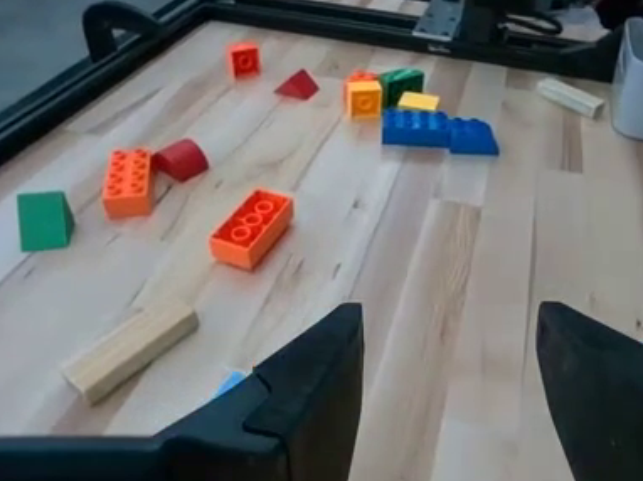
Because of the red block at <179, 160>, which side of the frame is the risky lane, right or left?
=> left
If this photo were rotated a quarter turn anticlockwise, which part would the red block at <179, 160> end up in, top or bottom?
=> bottom
